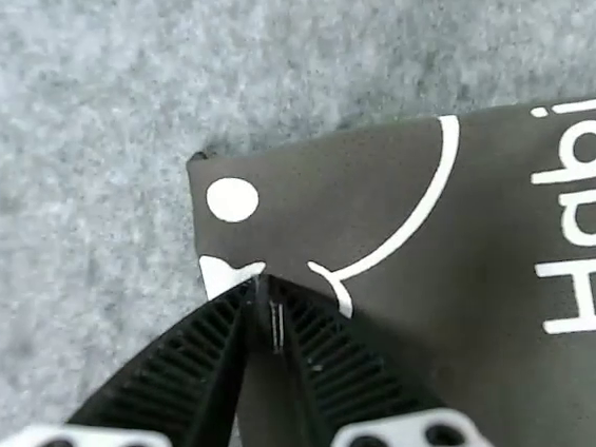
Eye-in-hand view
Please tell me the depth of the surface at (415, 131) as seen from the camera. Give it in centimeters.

Depth: 12.4 centimeters.

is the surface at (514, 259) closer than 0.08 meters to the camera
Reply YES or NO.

NO

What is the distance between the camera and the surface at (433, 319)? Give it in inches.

Looks like 5.0 inches.

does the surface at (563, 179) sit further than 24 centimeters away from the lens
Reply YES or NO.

NO

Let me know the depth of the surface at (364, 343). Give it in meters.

Maybe 0.100 meters.

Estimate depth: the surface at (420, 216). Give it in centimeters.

Close to 12.6 centimeters.

